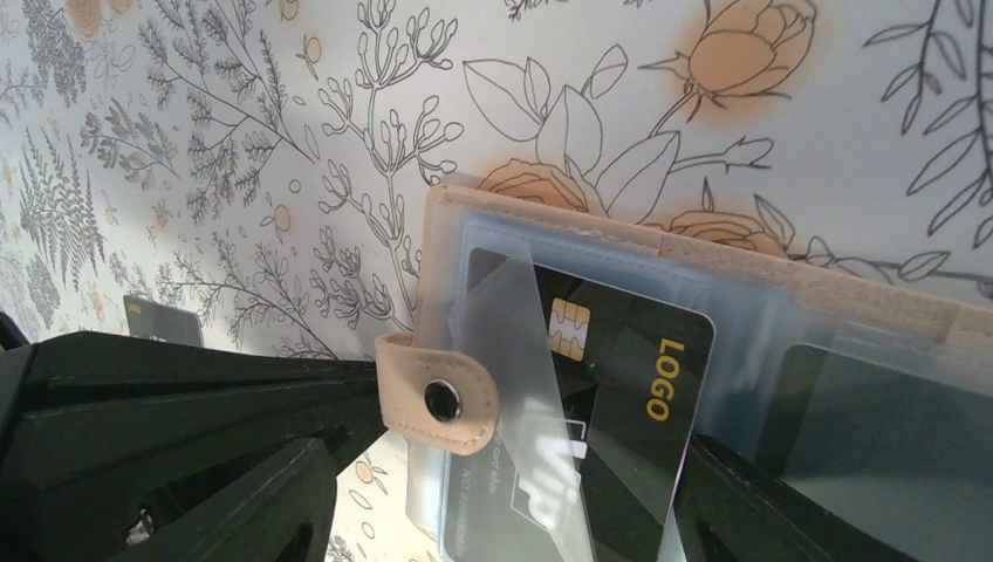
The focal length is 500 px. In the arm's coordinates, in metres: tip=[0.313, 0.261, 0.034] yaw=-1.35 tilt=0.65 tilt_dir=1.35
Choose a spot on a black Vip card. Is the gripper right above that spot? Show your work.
Black Vip card: at (629, 342)
Spot straight below the gripper: (545, 437)
Error right in the picture ≈ 0.017 m
Error up in the picture ≈ 0.024 m
Picture right, in the arm's axes = (cos(yaw), sin(yaw)) = (cos(-1.35), sin(-1.35)) = (0.219, -0.976)
Picture up, in the arm's axes = (-sin(yaw), cos(yaw)) = (0.976, 0.219)
Move = error right × picture right + error up × picture up = 0.017 × (0.219, -0.976) + 0.024 × (0.976, 0.219) = (0.027, -0.011) m
New position = tip + move = (0.313, 0.261) + (0.027, -0.011) = (0.340, 0.250) m
Distance to move = √(0.027² + (-0.011)²) = 0.029 m
Lined up (within 0.02 m)? 0.029 ≥ 0.02, so no
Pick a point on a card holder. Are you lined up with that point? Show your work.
Card holder: at (794, 313)
Spot straight below the gripper: (545, 437)
Error right in the picture ≈ 0.042 m
Error up in the picture ≈ 0.031 m
Picture right, in the arm's axes = (cos(yaw), sin(yaw)) = (cos(-1.35), sin(-1.35)) = (0.219, -0.976)
Picture up, in the arm's axes = (-sin(yaw), cos(yaw)) = (0.976, 0.219)
Move = error right × picture right + error up × picture up = 0.042 × (0.219, -0.976) + 0.031 × (0.976, 0.219) = (0.039, -0.034) m
New position = tip + move = (0.313, 0.261) + (0.039, -0.034) = (0.352, 0.227) m
Distance to move = √(0.039² + (-0.034)²) = 0.052 m
Lined up (within 0.02 m)? 0.052 ≥ 0.02, so no
